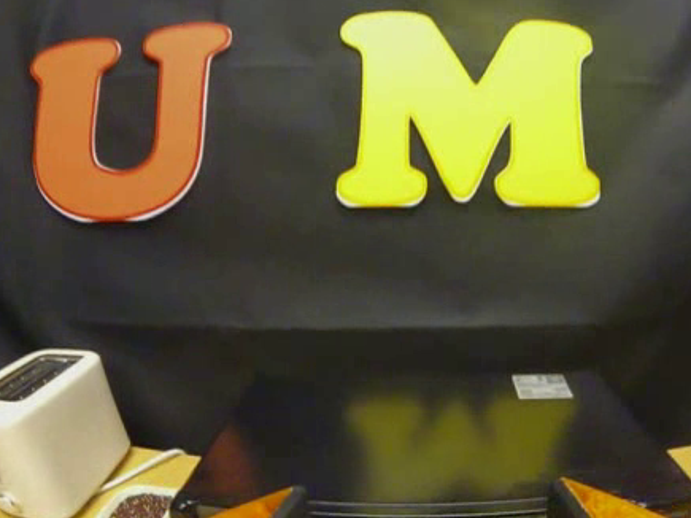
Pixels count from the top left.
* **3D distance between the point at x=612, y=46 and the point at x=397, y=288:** 18.9 inches
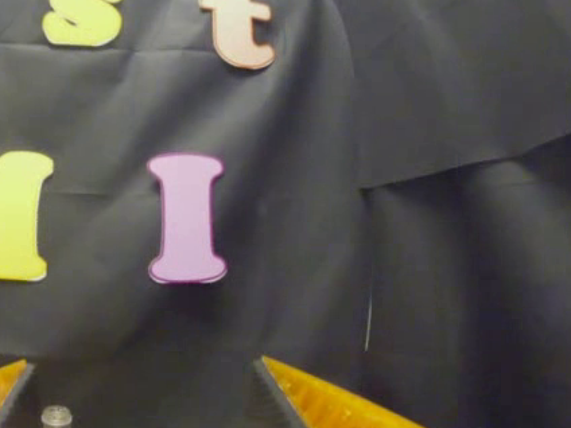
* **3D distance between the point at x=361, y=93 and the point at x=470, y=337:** 27.7 inches
